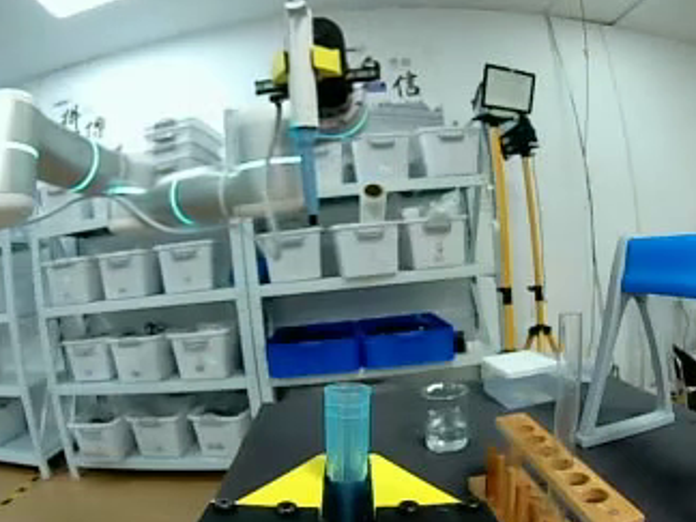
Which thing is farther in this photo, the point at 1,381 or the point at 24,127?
the point at 1,381

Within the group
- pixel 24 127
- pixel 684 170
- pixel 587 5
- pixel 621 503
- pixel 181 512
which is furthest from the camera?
pixel 684 170

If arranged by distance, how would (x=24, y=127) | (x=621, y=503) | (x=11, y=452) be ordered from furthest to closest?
(x=11, y=452) > (x=24, y=127) > (x=621, y=503)

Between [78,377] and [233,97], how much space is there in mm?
1846

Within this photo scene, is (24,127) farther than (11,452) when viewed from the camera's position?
No

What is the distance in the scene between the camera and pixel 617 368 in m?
2.51

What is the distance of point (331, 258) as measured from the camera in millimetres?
2161

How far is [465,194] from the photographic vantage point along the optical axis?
2316 mm

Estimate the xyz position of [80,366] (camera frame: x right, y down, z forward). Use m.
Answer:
(-1.440, 0.539, 2.085)

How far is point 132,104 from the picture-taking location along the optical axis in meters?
2.57

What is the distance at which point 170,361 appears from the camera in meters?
2.10

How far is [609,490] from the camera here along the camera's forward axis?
0.845 feet

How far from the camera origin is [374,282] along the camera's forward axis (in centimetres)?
201.8

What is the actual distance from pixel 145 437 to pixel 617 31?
4079mm

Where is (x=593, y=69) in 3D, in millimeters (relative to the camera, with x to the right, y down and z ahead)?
(1692, -1362, 2622)

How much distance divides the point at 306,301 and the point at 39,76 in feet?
8.53

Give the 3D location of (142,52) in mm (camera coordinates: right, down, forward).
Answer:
(-1360, -1416, 2587)

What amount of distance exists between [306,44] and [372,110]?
91.26 inches

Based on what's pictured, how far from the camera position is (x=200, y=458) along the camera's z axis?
2.04m

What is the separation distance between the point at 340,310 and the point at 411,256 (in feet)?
2.20

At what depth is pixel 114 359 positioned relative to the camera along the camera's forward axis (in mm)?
2038

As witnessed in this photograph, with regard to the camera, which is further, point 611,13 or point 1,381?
point 611,13

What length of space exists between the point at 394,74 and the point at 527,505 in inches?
104.42
